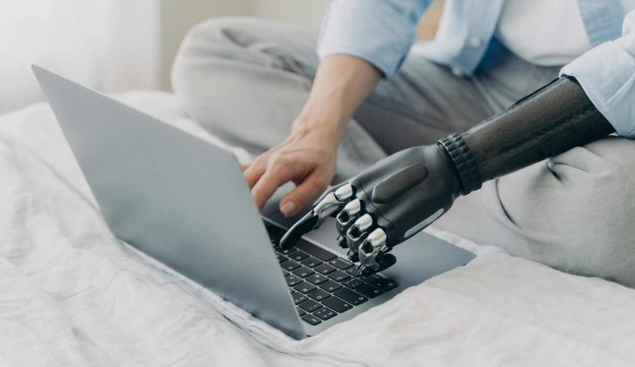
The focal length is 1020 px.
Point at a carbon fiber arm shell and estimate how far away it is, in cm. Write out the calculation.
Pixel: (536, 129)
Edges: (472, 154), (593, 106)
Size in pixels = √((593 - 472)² + (154 - 106)²) = 130 px
True size ≈ 12.6 cm
Distance = focal length × true size / size in pixels = 1020 × 12.6 / 130 = 98.9 cm
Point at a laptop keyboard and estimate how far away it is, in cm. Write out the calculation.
Pixel: (324, 281)
Edges: (277, 258), (389, 290)
Size in pixels = √((389 - 277)² + (290 - 258)²) = 116 px
True size ≈ 10.6 cm
Distance = focal length × true size / size in pixels = 1020 × 10.6 / 116 = 93.2 cm
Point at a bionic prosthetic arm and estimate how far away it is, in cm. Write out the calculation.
Pixel: (450, 173)
Edges: (283, 246), (590, 102)
Size in pixels = √((590 - 283)² + (246 - 102)²) = 339 px
True size ≈ 31.3 cm
Distance = focal length × true size / size in pixels = 1020 × 31.3 / 339 = 94.2 cm
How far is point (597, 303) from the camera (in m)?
0.891
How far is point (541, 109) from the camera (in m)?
0.993
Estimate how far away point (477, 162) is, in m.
0.974
